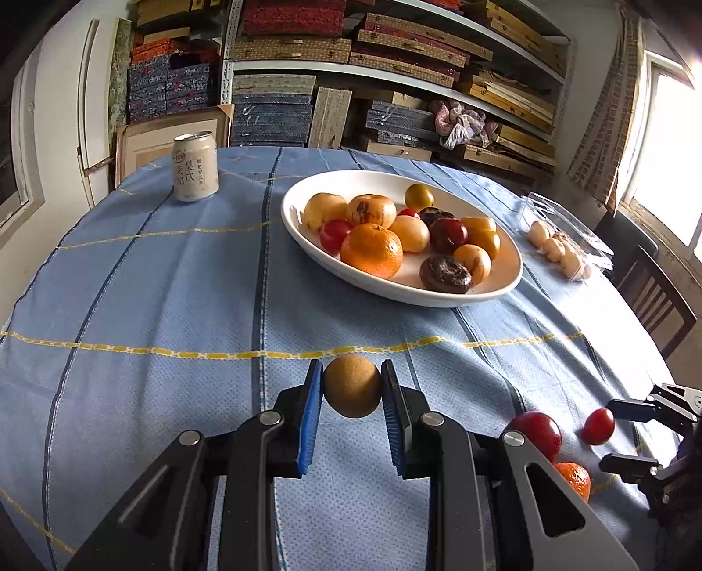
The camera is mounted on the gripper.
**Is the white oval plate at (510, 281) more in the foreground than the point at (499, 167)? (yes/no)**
Yes.

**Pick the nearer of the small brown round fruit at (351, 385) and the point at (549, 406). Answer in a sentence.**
Comparing the small brown round fruit at (351, 385) and the point at (549, 406), the smaller distance from the camera belongs to the small brown round fruit at (351, 385).

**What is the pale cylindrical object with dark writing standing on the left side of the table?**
A drink can

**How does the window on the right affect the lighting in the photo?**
Bright light from it washes out the window and the right side of the table.

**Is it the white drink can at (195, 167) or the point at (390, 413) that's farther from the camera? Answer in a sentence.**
Of the white drink can at (195, 167) and the point at (390, 413), the more remote from the camera is the white drink can at (195, 167).

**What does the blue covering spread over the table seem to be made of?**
Woven fabric

